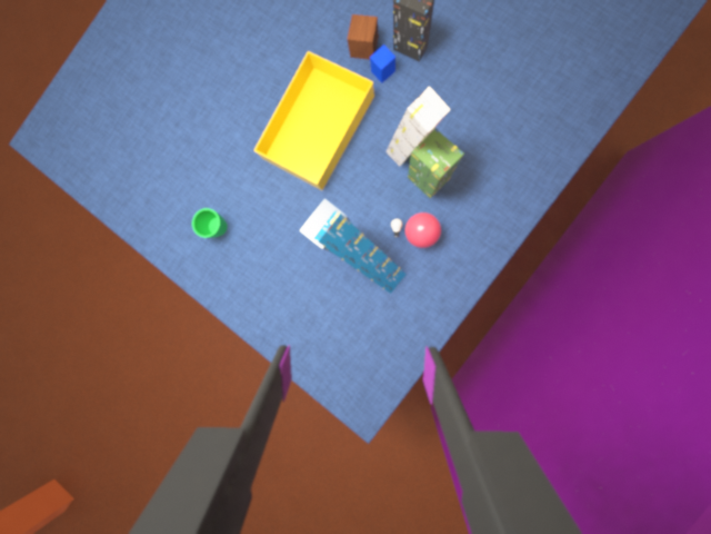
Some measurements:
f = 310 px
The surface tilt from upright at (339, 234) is 30 deg.
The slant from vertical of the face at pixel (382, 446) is 90 deg.
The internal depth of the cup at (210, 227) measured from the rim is 4 cm.
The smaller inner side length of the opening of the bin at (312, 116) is 15 cm.
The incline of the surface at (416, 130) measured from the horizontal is 90 deg.
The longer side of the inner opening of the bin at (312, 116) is 22 cm.
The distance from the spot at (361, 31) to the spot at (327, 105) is 15 cm.
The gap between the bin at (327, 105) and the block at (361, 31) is 5 cm.
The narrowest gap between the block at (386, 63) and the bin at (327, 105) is 3 cm.
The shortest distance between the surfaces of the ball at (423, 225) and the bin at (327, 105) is 19 cm.
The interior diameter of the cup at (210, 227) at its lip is 5 cm.
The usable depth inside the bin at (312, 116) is 5 cm.
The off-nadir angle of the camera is 7 deg.
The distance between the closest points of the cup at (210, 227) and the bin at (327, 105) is 15 cm.
